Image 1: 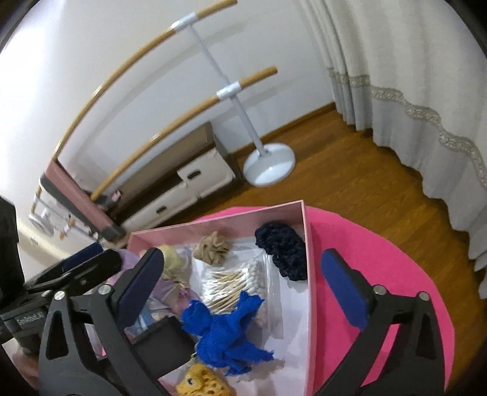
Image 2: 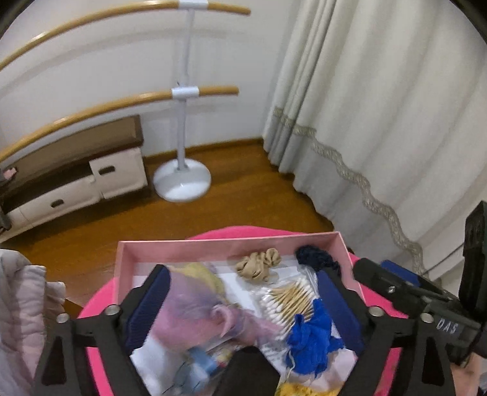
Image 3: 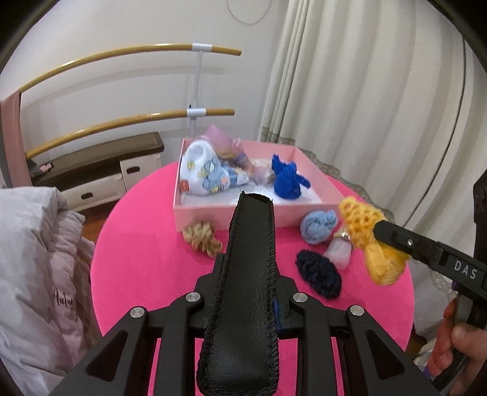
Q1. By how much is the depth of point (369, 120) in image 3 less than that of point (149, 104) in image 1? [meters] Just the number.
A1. 0.236

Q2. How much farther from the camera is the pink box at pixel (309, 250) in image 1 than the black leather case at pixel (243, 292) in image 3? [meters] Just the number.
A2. 0.082

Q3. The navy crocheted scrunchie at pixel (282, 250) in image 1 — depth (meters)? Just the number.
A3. 0.186

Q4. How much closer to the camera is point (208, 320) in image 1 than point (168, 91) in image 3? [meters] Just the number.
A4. 1.106

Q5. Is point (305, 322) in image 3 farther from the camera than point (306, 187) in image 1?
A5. no

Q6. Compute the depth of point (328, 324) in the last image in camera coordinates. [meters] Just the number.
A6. 0.061

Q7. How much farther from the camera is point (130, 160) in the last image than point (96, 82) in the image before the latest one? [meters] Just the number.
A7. 0.350

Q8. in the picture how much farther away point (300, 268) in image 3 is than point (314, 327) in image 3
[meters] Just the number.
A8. 0.221

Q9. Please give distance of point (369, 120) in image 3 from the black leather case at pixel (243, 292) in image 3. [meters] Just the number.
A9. 1.229

